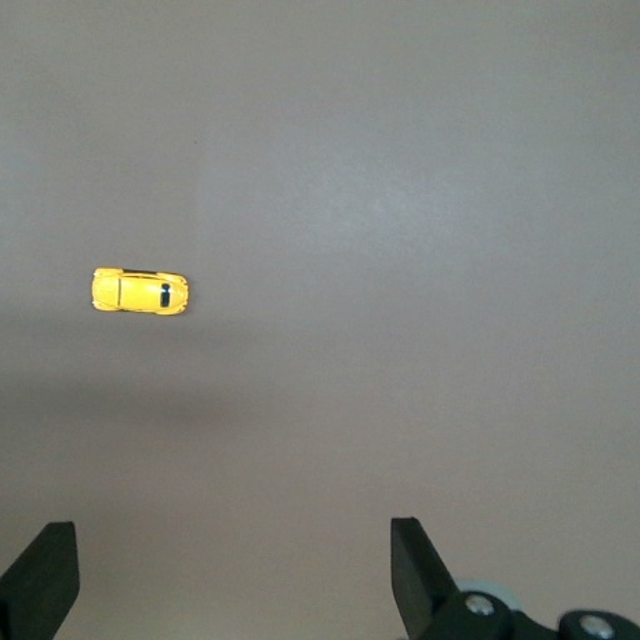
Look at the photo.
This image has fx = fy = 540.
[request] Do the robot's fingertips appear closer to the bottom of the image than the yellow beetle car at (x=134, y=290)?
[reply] Yes.
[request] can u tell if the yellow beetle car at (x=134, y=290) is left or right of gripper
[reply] left
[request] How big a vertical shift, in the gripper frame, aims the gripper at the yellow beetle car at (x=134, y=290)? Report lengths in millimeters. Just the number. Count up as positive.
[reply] 58
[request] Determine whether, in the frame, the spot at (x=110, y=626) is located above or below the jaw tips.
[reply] Below.
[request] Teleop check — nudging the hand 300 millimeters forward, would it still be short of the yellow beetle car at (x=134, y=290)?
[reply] Yes.
